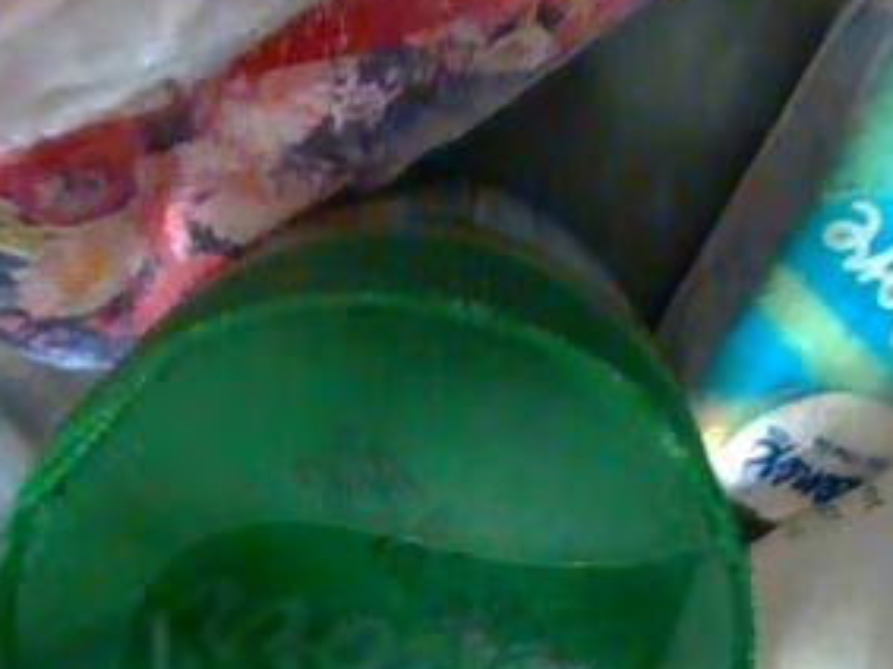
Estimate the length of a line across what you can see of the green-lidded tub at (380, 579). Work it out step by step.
Physical span ≈ 5.9 cm
Opposite edges: (1, 552), (746, 552)
Span in pixels = 746 - 1 = 745 px
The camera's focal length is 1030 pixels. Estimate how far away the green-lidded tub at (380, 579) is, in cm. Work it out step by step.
Distance from the camera = focal length * physical span / span in pixels = 1030 * 5.9 / 745 = 8.2 cm
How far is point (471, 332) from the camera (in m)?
0.08
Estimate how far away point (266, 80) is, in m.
0.10
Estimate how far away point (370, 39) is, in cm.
10.3
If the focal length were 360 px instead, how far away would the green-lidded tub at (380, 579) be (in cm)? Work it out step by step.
Distance from the camera = focal length * physical span / span in pixels = 360 * 5.9 / 745 = 2.9 cm
